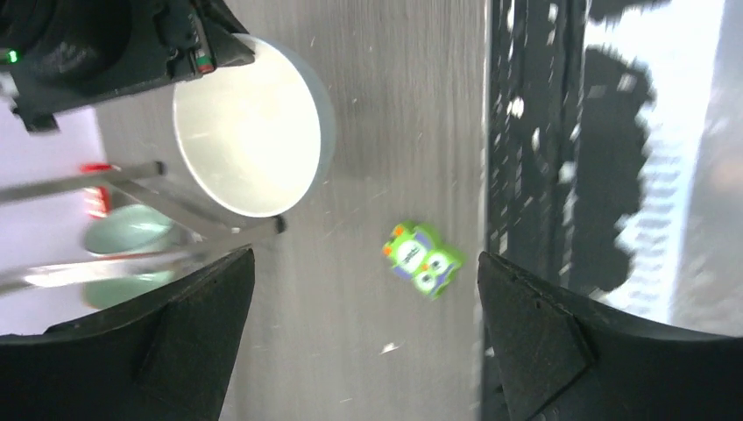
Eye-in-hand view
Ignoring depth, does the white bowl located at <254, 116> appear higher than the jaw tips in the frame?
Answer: Yes
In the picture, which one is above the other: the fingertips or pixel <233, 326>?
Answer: The fingertips
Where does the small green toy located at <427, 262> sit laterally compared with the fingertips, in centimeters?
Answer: Right: 5.4 centimeters
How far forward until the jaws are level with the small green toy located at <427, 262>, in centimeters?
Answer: 10.8 centimeters
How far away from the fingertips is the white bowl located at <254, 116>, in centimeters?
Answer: 18.8 centimeters
